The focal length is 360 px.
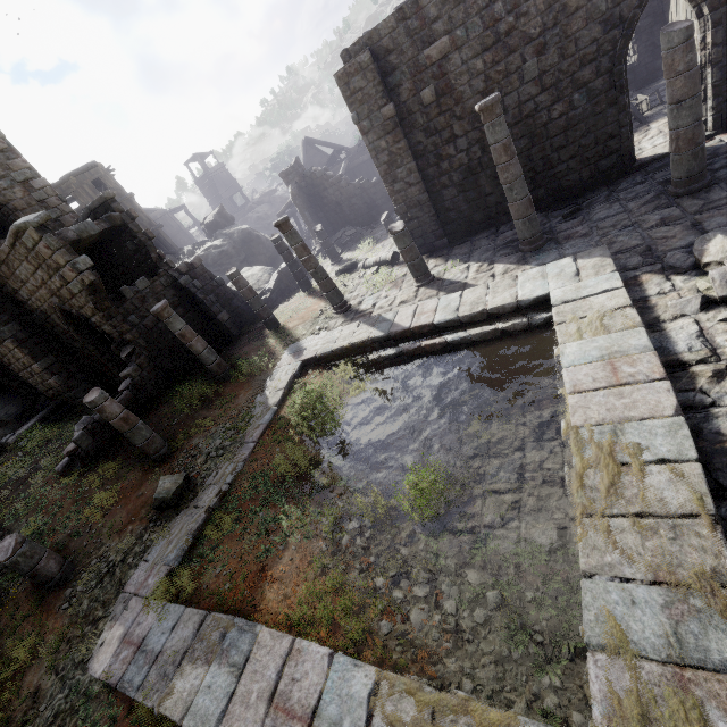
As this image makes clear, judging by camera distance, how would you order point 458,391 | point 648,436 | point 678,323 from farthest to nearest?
point 458,391 > point 678,323 > point 648,436

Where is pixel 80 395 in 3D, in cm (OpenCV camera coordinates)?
(-1219, 139, 1564)

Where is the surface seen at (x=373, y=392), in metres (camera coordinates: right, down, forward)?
(0.25, 0.75, 9.44)

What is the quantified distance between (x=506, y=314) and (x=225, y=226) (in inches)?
1103

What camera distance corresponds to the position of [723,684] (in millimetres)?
2867

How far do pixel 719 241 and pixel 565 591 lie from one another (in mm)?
6318

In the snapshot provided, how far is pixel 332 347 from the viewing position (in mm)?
11359

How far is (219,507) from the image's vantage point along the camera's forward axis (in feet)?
27.9

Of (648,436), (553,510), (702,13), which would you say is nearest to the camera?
(648,436)

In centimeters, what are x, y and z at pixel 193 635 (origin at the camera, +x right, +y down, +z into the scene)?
(-268, 430, 575)

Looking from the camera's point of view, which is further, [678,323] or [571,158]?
[571,158]

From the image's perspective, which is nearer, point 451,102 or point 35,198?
point 451,102

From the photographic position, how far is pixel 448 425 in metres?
7.22

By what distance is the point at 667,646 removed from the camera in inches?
124

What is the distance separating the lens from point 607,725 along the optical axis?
299cm

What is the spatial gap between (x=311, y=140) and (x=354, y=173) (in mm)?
7575

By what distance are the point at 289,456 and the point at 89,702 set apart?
518cm

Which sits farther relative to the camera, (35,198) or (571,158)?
(35,198)

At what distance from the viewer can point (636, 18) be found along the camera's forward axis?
9.02m

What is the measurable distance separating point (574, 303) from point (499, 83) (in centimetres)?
772

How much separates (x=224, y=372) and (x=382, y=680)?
1088 centimetres

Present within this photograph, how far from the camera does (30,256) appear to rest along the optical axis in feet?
38.8

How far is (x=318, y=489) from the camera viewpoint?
761 centimetres
